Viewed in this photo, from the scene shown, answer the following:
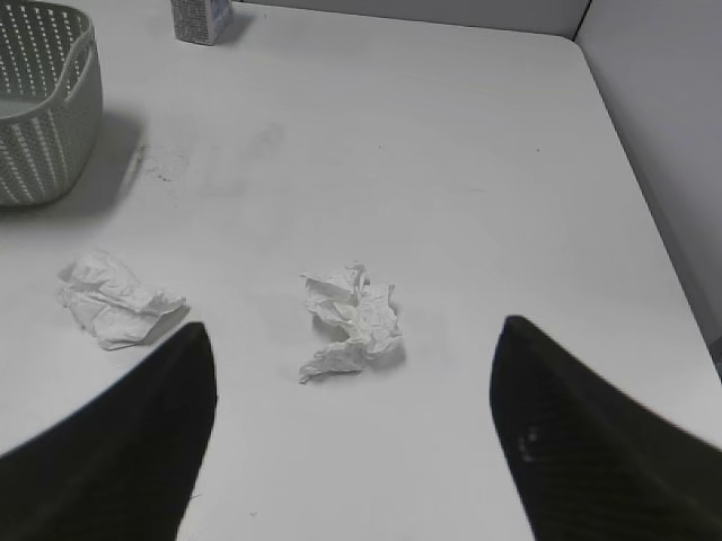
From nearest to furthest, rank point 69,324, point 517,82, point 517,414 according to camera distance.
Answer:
point 517,414 < point 69,324 < point 517,82

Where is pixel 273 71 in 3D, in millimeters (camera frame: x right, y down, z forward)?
(-95, -188, 586)

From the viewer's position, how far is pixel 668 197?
524 mm

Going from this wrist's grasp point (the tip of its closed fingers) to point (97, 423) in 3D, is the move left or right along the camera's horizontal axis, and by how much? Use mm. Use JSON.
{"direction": "left", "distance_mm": 37}

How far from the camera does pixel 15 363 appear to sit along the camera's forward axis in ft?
1.13

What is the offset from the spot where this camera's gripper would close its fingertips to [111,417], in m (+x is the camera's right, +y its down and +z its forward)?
(-0.036, -0.001, -0.039)

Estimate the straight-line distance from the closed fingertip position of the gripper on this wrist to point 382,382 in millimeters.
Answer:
238

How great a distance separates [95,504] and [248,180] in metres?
0.42

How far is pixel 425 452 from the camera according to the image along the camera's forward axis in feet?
1.06

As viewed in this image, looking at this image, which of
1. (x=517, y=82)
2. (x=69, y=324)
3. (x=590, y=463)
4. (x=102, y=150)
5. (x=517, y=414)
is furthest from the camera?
(x=517, y=82)

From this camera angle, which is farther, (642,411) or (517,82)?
(517,82)

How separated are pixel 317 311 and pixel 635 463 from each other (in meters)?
0.31

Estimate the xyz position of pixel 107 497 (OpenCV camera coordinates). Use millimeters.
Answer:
(-33, 32, 71)

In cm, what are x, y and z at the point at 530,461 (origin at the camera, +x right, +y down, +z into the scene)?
(3.0, 3.9, 10.2)

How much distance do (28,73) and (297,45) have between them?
0.27 meters

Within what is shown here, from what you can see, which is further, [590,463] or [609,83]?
[609,83]

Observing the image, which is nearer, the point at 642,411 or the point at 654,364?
the point at 642,411

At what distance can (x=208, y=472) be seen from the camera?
31.0 centimetres

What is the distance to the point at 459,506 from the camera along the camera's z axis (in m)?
0.31

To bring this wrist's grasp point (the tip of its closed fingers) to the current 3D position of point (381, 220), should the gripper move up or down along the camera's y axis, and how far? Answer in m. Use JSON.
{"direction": "up", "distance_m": 0.050}

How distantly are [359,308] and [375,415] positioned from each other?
0.252 ft

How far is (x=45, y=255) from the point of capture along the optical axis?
40.3 cm

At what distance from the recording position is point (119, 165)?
0.47 meters

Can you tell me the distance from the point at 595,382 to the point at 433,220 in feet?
1.20

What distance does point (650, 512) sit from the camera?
63 mm

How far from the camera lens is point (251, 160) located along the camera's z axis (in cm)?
48.7

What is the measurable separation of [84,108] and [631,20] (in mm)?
569
